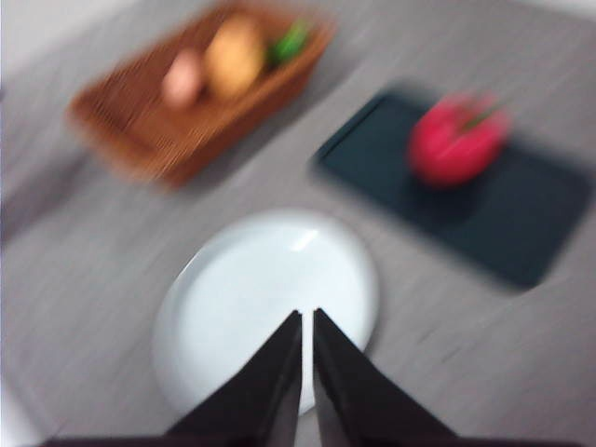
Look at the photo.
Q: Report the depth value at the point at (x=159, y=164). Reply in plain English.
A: The point at (x=159, y=164) sits about 43.1cm away.
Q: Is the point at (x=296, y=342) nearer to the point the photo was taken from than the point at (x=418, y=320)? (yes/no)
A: Yes.
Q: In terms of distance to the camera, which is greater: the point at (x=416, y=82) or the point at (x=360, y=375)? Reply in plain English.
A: It would be the point at (x=416, y=82).
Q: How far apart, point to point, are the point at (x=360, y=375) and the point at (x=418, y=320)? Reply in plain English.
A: My estimate is 29.7cm.
